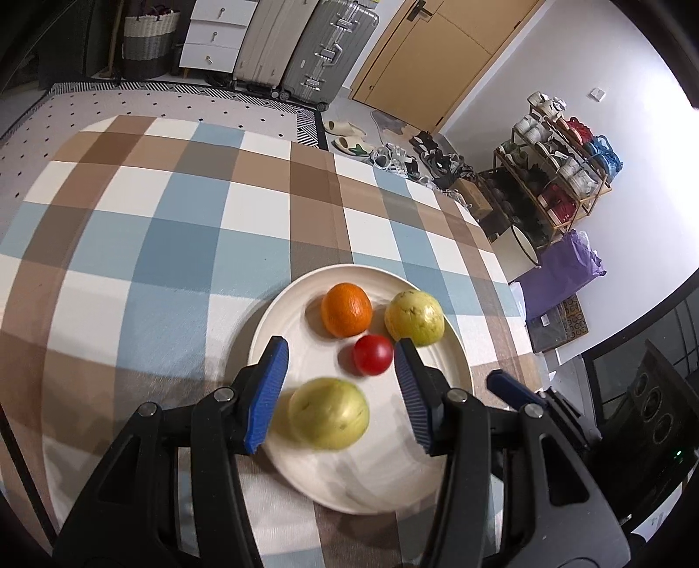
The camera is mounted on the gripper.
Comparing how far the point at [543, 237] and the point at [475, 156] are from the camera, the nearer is the point at [543, 237].
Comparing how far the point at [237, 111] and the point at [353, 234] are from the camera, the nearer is the point at [353, 234].
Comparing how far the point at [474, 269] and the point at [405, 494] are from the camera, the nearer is the point at [405, 494].
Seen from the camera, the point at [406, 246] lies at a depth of 31.9 cm.
